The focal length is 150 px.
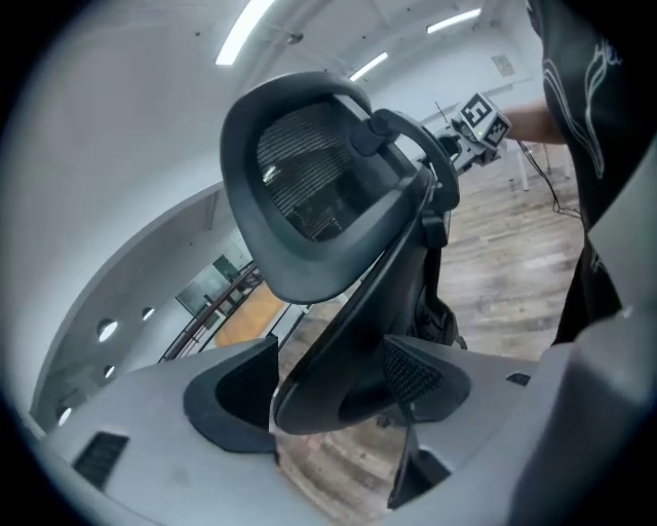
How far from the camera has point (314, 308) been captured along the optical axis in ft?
7.484

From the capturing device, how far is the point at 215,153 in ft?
5.735

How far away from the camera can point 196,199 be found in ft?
5.261

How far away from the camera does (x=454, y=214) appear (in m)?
1.853
